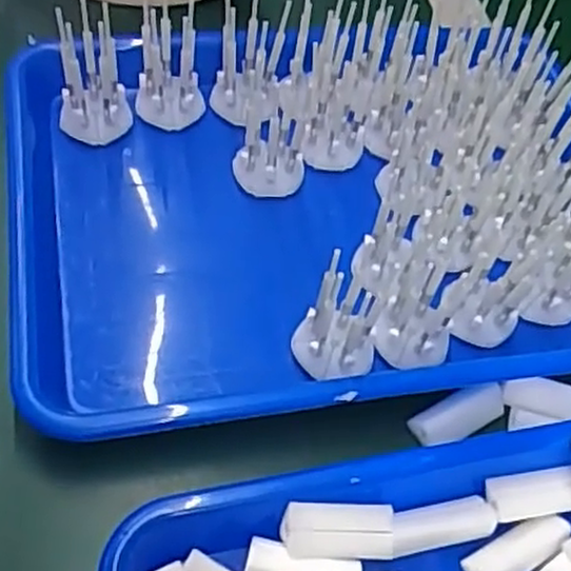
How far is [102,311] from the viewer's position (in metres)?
0.38

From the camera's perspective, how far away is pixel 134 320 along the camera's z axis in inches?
14.82

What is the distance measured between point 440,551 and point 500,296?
13.2cm

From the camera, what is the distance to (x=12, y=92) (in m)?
0.43

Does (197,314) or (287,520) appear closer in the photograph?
(287,520)

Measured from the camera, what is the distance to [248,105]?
456mm

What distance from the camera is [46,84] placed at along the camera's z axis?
437 mm

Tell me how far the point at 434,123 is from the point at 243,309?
164mm

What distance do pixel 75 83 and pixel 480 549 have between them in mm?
306

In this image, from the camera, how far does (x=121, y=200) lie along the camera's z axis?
0.42m

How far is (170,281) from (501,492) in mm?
188

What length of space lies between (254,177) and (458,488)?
0.20 m

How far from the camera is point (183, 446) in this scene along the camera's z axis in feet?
1.23

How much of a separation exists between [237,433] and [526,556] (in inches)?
5.56

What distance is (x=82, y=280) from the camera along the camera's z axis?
389mm

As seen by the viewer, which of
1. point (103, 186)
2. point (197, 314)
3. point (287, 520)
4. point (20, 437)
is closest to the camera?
point (287, 520)

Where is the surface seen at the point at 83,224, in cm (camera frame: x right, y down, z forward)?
(-10.6, -3.2, 41.0)

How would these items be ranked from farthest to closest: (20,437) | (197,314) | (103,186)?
(103,186)
(197,314)
(20,437)

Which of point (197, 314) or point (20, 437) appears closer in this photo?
point (20, 437)

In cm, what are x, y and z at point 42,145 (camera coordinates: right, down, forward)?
(-13.5, -7.7, 43.3)

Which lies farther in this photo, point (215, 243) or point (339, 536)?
point (215, 243)

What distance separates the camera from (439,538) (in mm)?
322

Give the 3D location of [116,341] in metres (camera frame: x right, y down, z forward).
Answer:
(-0.080, 0.027, 0.368)
